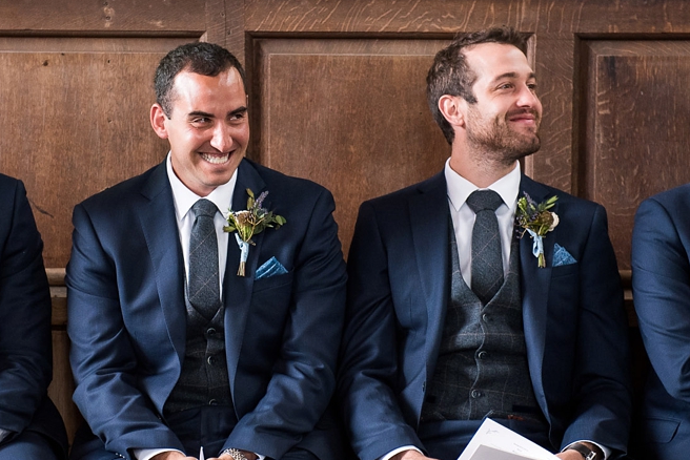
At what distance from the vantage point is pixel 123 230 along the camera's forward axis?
3.16 m

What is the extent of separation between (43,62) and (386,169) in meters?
0.99

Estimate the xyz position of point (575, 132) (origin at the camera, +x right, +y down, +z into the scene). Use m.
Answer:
(0.63, -0.27, 3.56)

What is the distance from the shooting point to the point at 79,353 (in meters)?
3.14

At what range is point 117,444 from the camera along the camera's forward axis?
2960mm

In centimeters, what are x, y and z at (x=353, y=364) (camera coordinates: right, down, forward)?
(2, 34, 320)

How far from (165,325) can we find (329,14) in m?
0.98

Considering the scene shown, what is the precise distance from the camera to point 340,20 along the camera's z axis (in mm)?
3491

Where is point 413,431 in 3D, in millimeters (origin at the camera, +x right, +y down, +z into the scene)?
(165, 484, 3091)

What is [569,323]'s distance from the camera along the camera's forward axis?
10.5ft

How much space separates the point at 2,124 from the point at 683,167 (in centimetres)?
188

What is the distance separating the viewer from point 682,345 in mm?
3070

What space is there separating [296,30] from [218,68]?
0.43 m

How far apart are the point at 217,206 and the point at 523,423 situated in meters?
0.92

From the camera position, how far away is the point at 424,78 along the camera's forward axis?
352cm

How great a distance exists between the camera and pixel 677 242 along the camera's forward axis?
10.4 ft

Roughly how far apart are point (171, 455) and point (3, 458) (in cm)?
39

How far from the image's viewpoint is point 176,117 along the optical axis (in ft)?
10.3
